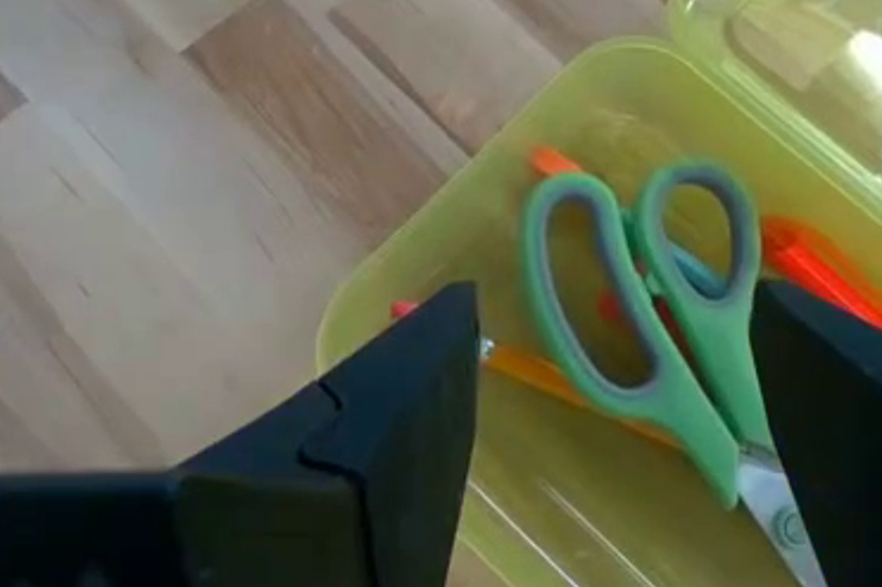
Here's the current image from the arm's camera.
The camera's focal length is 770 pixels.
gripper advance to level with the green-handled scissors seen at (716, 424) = 8 centimetres
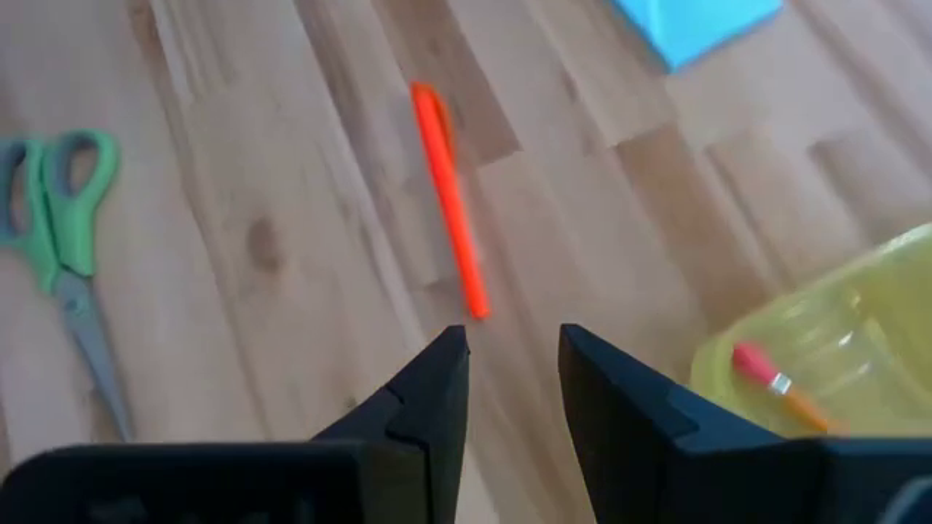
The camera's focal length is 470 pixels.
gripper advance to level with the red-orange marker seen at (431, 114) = 18 centimetres
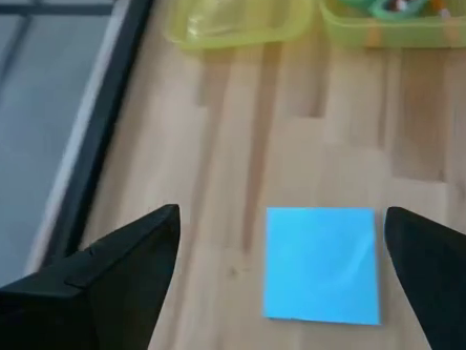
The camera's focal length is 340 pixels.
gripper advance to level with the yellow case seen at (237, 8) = 26 centimetres
